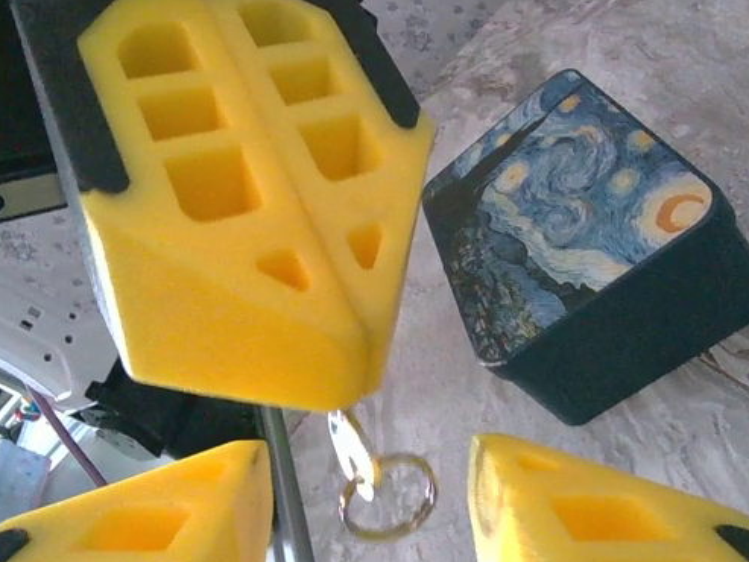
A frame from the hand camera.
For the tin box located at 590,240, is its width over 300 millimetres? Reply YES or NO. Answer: NO
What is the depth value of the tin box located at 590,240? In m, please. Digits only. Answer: 0.275
